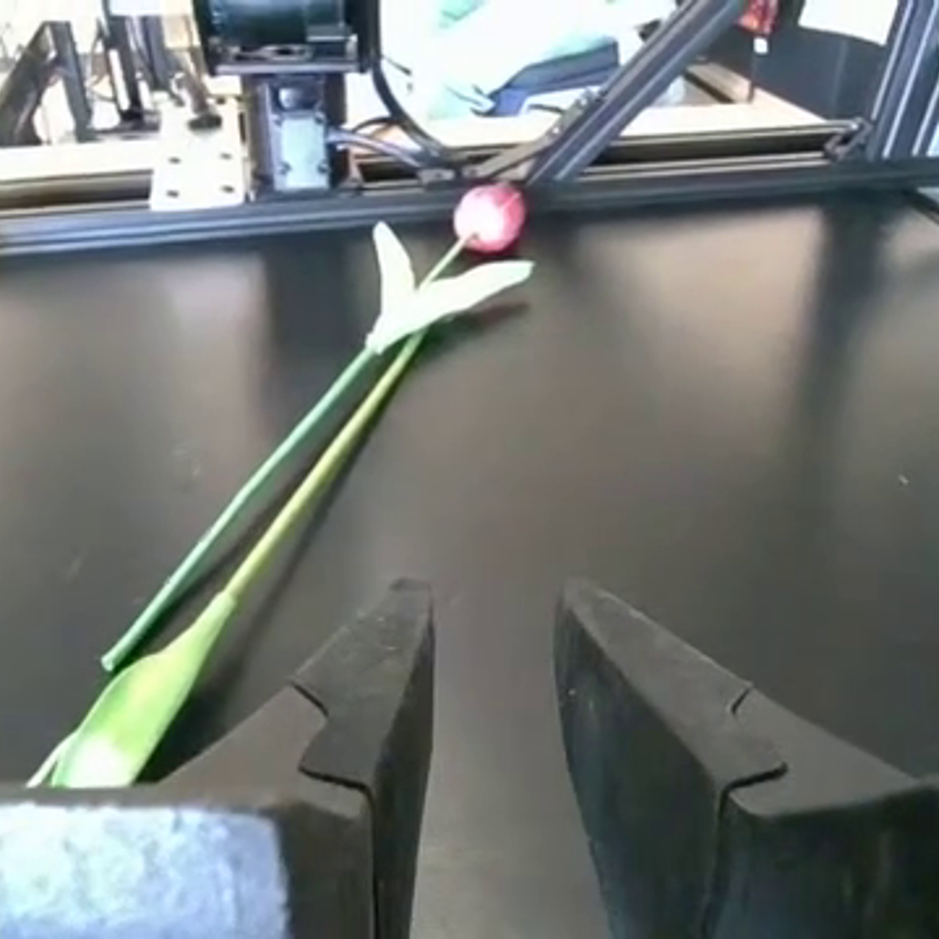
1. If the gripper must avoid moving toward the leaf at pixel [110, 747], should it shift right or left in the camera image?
Right
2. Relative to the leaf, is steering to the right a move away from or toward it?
Away from
